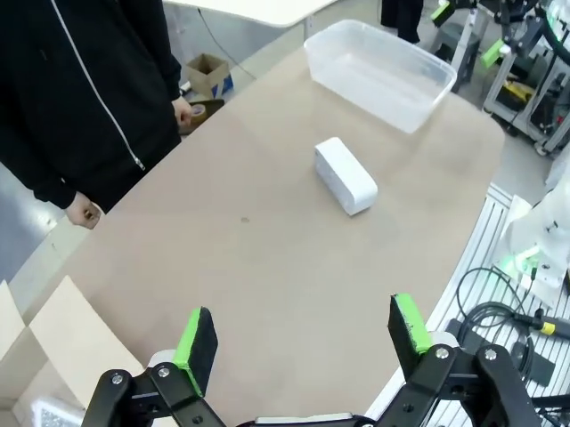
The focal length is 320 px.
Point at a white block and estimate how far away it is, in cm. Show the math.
Location: (345, 177)
Edge pixels: (321, 143), (368, 207)
Size in pixels = sqrt((368 - 321)^2 + (207 - 143)^2) = 79 px
Actual size: about 13.9 cm
Distance from the camera = focal length * actual size / size in pixels = 320 * 13.9 / 79 = 56.3 cm
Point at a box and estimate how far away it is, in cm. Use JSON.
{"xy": [208, 71], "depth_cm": 201.9}
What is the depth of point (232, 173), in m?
0.626
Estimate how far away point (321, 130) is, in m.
0.667
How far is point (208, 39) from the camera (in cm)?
198.2
